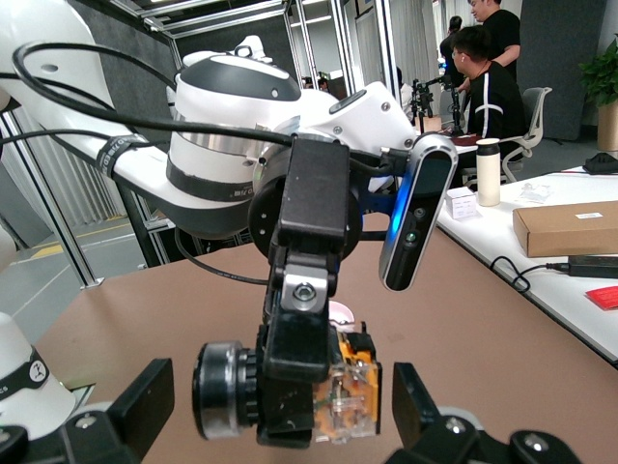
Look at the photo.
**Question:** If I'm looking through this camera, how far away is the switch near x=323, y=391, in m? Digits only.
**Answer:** 0.171

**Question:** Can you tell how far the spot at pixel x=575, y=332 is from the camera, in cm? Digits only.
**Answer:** 67.2

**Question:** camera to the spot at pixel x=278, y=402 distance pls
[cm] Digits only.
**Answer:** 15.9

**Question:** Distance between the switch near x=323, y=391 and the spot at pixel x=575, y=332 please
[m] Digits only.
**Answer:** 0.699

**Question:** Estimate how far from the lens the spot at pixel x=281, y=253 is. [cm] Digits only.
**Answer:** 17.0

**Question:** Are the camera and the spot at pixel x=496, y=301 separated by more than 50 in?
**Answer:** no

